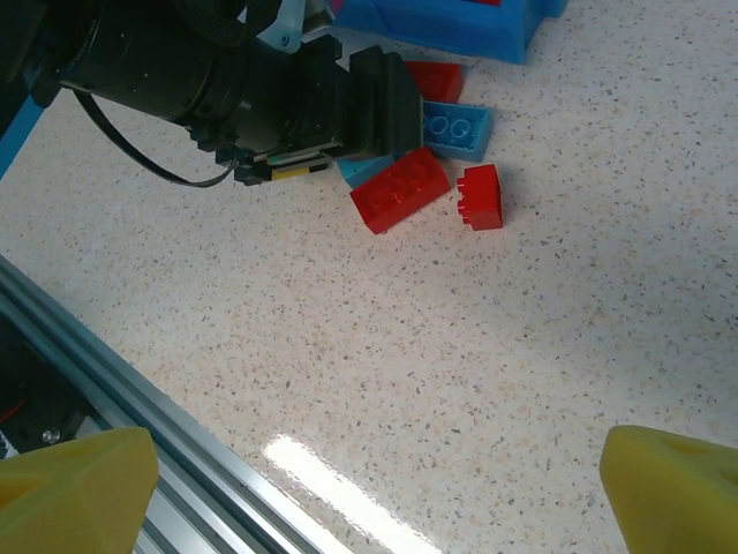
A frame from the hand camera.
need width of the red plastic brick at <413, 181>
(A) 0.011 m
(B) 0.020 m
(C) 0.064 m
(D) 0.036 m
(D) 0.036 m

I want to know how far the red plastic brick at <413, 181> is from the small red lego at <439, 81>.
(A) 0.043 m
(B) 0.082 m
(B) 0.082 m

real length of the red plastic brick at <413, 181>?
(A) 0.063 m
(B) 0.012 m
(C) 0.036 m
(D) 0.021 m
(A) 0.063 m

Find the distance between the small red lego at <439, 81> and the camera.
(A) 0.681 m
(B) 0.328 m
(B) 0.328 m

